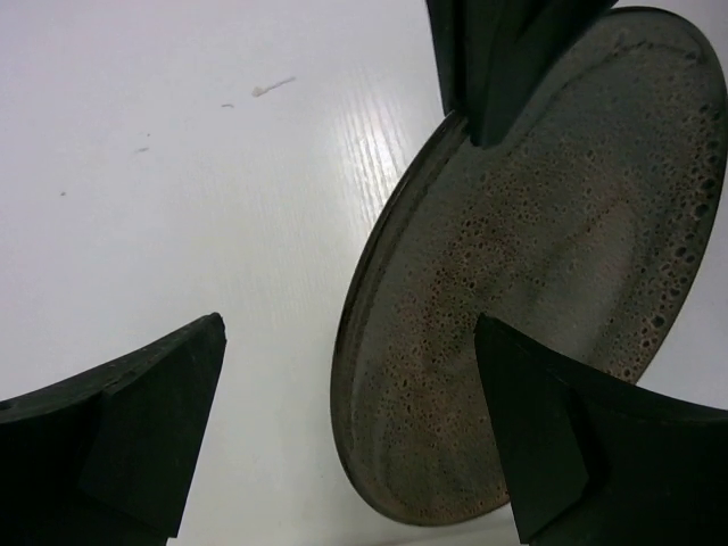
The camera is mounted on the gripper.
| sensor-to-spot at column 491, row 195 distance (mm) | 159 |
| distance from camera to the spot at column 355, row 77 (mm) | 325 |
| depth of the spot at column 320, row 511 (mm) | 298 |
